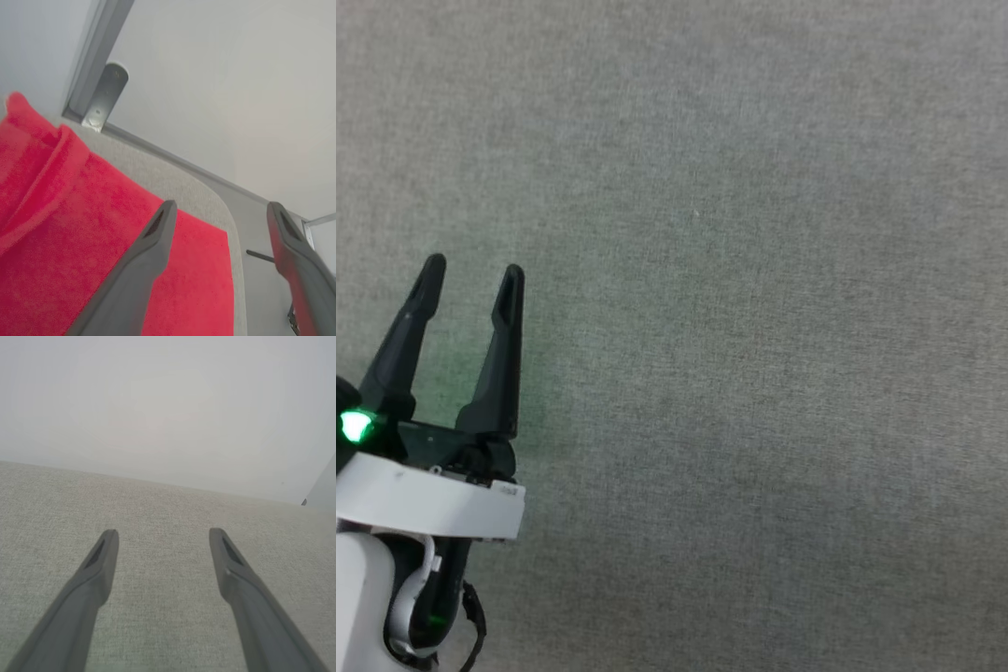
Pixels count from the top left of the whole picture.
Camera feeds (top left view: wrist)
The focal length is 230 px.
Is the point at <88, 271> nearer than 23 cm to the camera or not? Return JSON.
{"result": true}
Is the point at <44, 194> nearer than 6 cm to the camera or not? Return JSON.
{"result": false}
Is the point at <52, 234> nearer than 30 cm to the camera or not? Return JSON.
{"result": true}
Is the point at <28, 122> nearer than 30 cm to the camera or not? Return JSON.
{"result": true}
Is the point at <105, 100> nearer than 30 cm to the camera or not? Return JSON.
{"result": false}
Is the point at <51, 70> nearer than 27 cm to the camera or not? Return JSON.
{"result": false}
